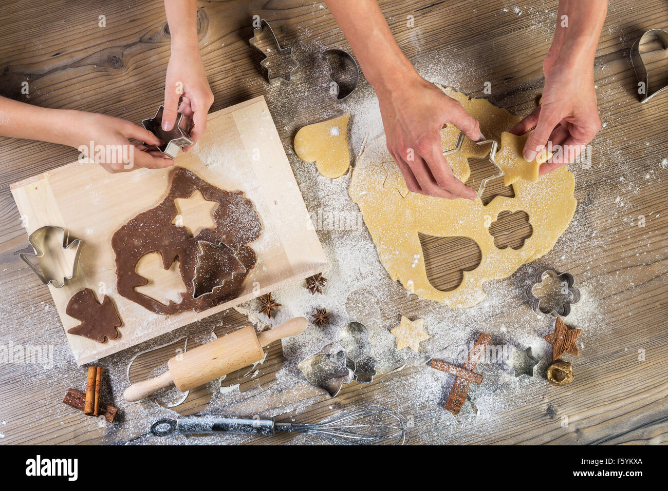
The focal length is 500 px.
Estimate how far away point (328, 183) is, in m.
0.595
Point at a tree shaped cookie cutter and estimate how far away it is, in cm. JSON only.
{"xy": [280, 51], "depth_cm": 59.2}
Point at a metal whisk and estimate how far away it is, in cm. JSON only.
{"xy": [329, 430], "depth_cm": 58.3}
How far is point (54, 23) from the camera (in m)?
0.600
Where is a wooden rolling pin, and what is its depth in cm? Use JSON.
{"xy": [215, 359], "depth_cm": 53.3}
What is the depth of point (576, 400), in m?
0.592
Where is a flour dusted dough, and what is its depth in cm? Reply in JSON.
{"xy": [457, 213], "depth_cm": 59.3}
